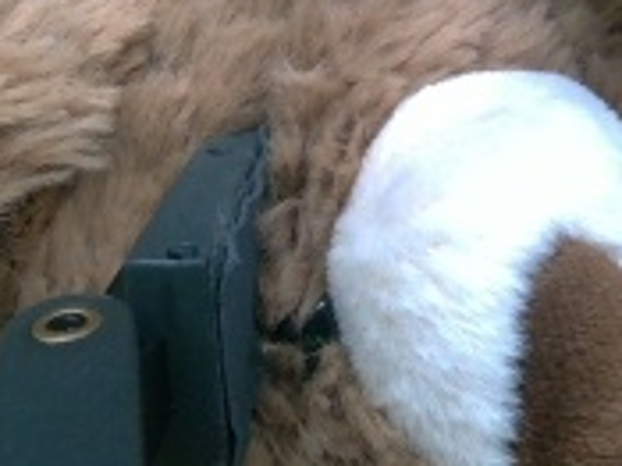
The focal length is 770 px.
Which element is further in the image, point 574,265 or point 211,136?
point 211,136

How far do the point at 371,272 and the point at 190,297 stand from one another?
19mm

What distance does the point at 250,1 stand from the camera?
101 millimetres

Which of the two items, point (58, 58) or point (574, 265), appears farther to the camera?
point (58, 58)

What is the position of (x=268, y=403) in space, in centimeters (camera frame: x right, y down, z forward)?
(-0.4, 1.8, 8.6)

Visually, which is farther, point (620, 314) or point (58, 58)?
point (58, 58)

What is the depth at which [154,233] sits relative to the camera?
76 mm

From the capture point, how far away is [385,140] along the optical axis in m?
0.09

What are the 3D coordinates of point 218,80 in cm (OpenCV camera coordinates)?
(-1.1, -1.9, 9.7)

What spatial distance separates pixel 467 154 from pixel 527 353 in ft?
0.07

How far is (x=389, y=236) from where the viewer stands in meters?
0.08

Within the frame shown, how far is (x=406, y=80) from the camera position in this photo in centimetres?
9.3

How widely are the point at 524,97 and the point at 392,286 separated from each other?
0.083 feet

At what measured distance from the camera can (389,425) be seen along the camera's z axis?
7.9cm

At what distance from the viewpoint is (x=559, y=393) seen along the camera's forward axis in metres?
0.07

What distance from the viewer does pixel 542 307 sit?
2.83 inches

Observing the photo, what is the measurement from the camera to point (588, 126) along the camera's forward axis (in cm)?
7.9

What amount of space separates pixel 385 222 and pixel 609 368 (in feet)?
0.09

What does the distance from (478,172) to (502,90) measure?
0.45 inches

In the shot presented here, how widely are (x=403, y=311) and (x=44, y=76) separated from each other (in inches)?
1.98

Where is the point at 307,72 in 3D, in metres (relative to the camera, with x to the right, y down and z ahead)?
(0.000, -0.020, 0.095)
